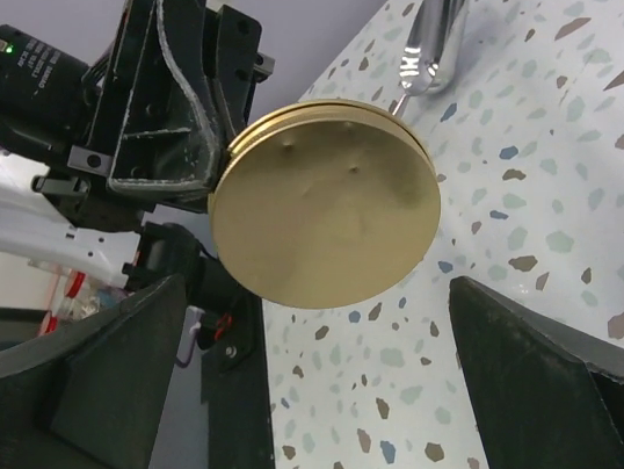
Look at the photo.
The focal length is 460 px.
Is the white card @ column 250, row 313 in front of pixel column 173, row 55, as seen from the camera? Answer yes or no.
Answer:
not in this picture
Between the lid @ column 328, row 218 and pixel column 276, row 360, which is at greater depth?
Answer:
pixel column 276, row 360
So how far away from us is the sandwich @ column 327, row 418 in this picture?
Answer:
not visible
